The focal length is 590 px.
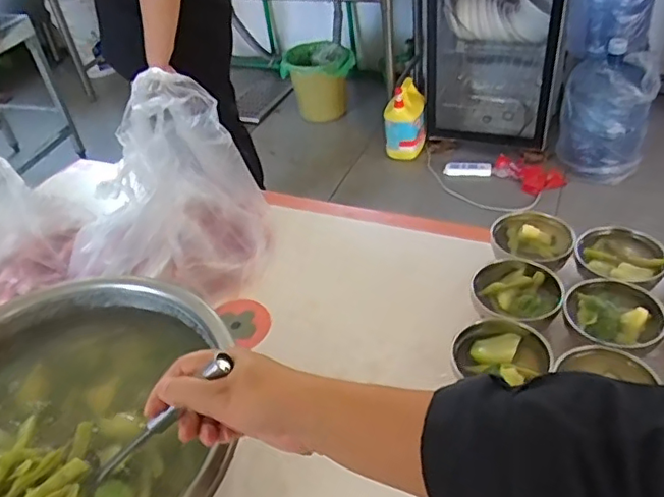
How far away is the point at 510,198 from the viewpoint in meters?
2.03

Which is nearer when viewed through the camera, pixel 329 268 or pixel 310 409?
pixel 310 409

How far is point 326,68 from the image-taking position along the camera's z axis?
2283mm

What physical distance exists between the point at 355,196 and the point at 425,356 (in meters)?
1.76

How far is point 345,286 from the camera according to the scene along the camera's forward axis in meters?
0.84

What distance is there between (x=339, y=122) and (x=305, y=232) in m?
1.63

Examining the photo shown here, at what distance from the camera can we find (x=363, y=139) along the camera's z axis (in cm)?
251.0

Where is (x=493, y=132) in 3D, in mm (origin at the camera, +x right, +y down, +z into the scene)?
(590, -422, 2156)

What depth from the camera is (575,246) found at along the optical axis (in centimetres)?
77.6

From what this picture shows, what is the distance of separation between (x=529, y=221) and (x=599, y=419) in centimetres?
52.3

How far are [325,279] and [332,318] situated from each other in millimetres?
72

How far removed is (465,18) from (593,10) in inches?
16.32

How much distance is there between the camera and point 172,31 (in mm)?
1253

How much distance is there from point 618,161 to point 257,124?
52.01 inches

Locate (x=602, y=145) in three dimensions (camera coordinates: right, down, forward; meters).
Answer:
(0.864, -0.330, 1.885)

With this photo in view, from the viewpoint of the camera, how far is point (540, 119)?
6.960ft

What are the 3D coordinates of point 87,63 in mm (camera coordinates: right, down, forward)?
(-1088, -821, 2622)

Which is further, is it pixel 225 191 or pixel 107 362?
pixel 225 191

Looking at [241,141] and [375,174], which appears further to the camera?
[375,174]

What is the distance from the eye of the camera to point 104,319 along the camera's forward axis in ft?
2.25

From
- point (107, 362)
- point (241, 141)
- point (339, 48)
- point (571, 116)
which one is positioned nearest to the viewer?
point (107, 362)

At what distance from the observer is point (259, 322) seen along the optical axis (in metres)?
0.78

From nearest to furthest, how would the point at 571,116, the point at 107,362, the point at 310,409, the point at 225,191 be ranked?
the point at 310,409 < the point at 107,362 < the point at 225,191 < the point at 571,116
